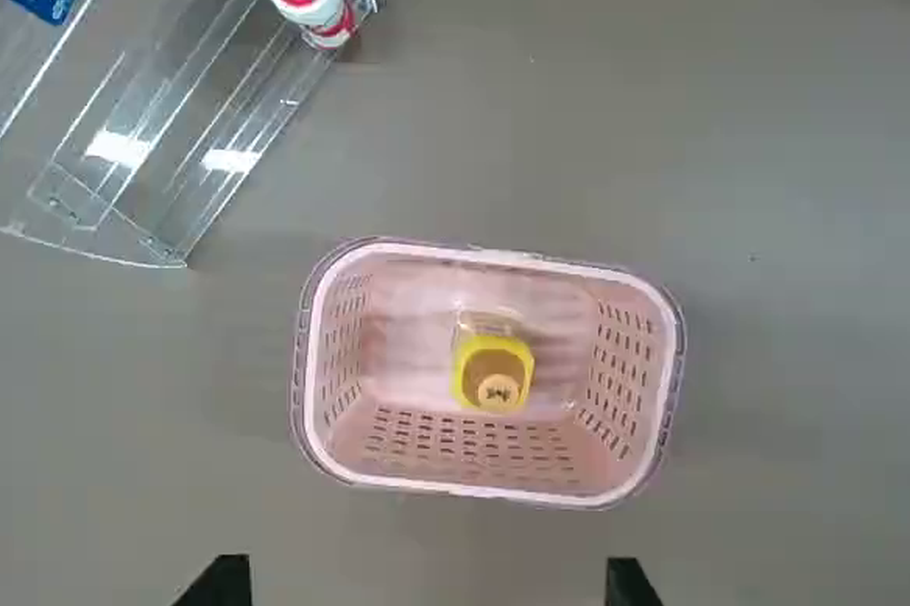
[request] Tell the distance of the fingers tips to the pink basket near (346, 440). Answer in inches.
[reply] Approx. 15.0 inches
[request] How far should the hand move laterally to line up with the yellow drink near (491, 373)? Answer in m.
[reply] Right: 0.024 meters
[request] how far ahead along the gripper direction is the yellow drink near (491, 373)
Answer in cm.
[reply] Approx. 30.7 centimeters
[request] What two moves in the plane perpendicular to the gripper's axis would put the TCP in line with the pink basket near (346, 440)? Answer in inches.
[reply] Left: 3.9 inches and down: 2.2 inches
